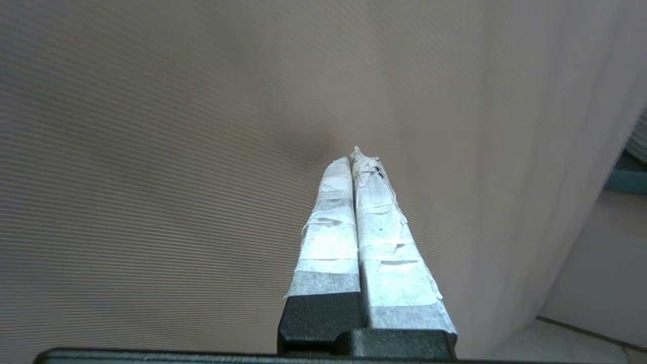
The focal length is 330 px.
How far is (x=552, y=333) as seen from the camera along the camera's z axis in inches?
27.66

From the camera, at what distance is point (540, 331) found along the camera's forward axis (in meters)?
0.711

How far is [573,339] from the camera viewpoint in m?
0.683

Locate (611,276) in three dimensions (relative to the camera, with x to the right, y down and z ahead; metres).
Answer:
(0.426, 0.139, 0.480)

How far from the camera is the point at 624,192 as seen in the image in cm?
42.0

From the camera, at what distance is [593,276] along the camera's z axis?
0.499 m

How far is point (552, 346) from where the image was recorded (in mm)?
689

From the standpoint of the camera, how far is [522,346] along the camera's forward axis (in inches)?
27.81

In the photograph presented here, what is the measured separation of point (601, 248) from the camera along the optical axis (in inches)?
17.48

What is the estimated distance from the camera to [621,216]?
413 mm
